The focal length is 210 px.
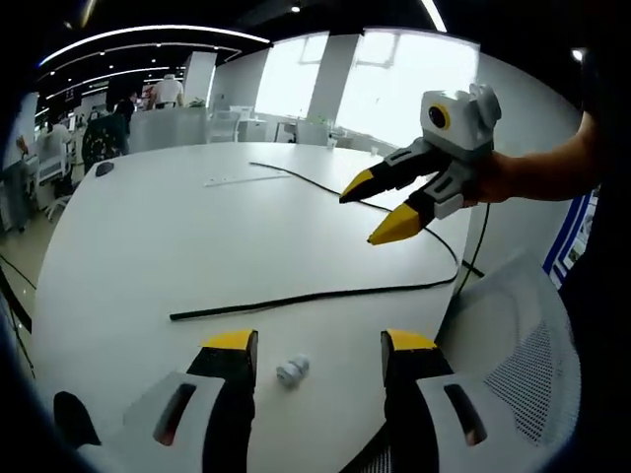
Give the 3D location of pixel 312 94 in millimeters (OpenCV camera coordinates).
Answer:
(-120, -2575, 3072)

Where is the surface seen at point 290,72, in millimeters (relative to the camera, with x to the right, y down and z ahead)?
(-585, -3417, 3257)

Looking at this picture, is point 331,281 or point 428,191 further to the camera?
point 331,281

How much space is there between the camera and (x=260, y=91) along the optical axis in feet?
13.05

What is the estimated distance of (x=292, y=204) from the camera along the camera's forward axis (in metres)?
0.49

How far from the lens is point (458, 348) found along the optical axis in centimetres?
22.9

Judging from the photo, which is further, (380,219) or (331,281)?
(380,219)

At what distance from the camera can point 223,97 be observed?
16.326 ft

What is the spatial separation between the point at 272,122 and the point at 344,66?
191.2 cm

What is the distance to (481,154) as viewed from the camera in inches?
5.72

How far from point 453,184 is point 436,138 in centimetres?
5.7

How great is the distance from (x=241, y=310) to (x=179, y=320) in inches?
2.97

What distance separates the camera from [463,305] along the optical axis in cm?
32.0

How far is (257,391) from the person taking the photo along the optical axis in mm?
148

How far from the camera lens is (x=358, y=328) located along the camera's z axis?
239mm

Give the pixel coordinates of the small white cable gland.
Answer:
(291, 369)

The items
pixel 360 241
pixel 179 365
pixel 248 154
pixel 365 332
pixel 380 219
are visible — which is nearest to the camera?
pixel 179 365

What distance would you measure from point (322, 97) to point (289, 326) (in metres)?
3.69
